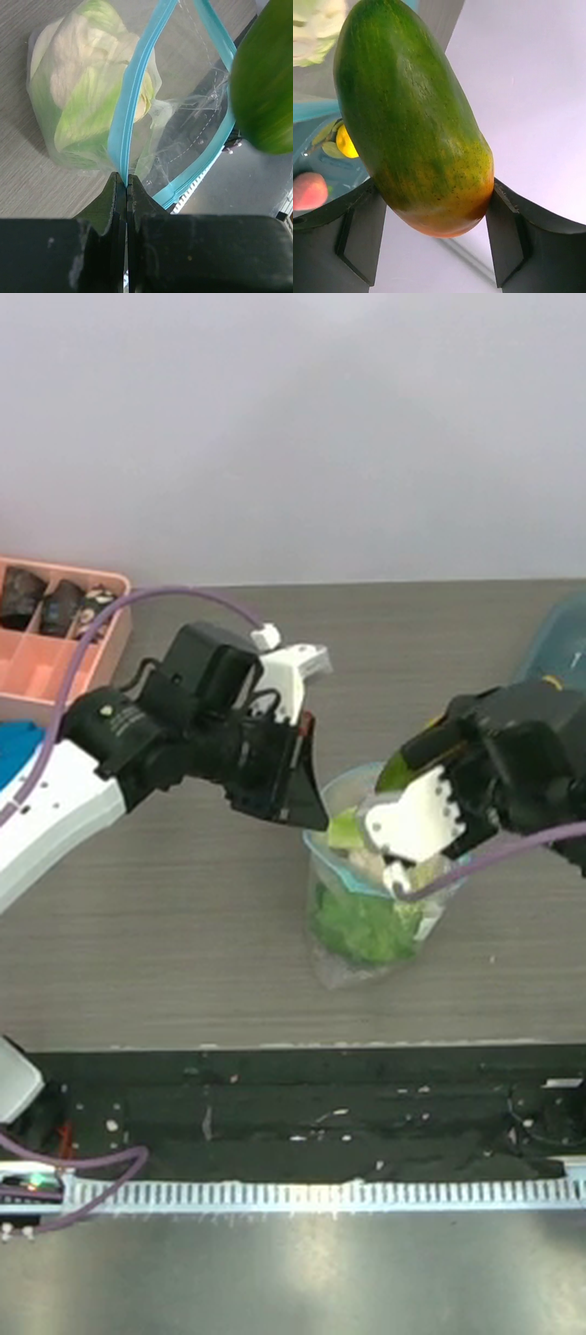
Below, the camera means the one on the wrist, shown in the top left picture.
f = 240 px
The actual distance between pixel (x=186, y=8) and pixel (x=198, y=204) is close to 41 cm.
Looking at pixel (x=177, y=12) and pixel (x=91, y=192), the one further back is pixel (x=177, y=12).
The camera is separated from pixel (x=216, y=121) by 52 cm.
